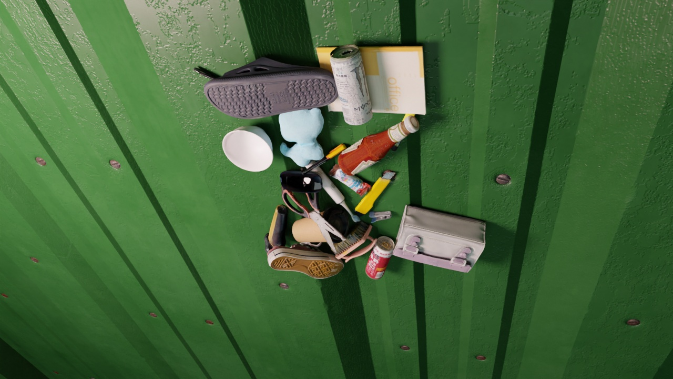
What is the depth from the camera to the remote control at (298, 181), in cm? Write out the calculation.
Edges: (280, 180), (322, 182)
Real size across the line of sight ≈ 10.0 cm
Size in the image = √((322 − 280)² + (182 − 180)²) = 42 px
Focal length ≈ 480 px
Depth = focal length × real size / size in the image = 480 × 10.0 / 42 = 114.3 cm
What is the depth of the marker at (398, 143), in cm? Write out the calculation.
Edges: (411, 113), (392, 150)
Real size across the line of sight ≈ 8.7 cm
Size in the image = √((411 − 392)² + (150 − 113)²) = 42 px
Depth = focal length × real size / size in the image = 480 × 8.7 / 42 = 99.4 cm
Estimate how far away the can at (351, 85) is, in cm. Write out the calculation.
Edges: (342, 45), (360, 125)
Real size across the line of sight ≈ 15.5 cm
Size in the image = √((360 − 342)² + (125 − 45)²) = 82 px
Depth = focal length × real size / size in the image = 480 × 15.5 / 82 = 90.7 cm
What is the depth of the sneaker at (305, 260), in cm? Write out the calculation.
Edges: (267, 253), (342, 269)
Real size across the line of sight ≈ 21.2 cm
Size in the image = √((342 − 267)² + (269 − 253)²) = 77 px
Depth = focal length × real size / size in the image = 480 × 21.2 / 77 = 132.2 cm
